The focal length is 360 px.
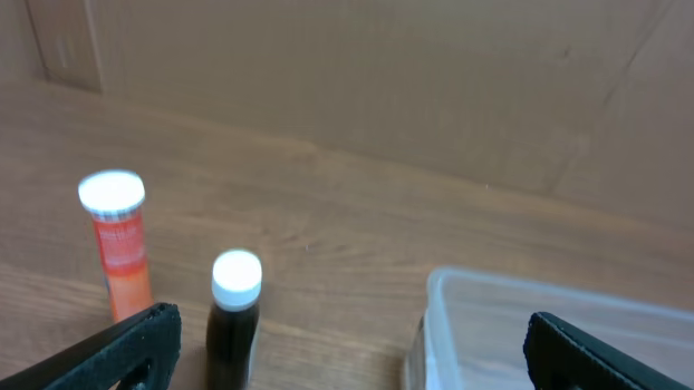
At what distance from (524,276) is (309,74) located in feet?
1.417

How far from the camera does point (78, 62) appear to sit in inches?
23.66

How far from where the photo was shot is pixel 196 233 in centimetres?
39.8

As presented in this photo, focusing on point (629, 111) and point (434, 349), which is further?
point (629, 111)

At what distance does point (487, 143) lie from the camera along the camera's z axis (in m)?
0.622

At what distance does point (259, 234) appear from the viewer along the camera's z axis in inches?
16.52

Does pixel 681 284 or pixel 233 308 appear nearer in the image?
pixel 233 308

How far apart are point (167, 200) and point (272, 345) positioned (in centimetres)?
23.1

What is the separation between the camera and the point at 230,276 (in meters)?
0.228

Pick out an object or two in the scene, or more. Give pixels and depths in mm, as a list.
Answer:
- white cap (237,279): 227 mm
- brown cardboard wall (384,74): 571 mm

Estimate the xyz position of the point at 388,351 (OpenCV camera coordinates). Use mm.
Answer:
(38, 143, 329)

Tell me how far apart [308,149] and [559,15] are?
423 mm

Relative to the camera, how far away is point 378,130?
624 millimetres

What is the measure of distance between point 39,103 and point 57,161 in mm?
180

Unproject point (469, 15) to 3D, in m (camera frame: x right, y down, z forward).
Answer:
(0.175, -0.259, 0.517)

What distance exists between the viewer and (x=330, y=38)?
54.8 cm

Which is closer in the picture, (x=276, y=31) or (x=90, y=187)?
(x=90, y=187)

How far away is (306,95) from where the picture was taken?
600 mm
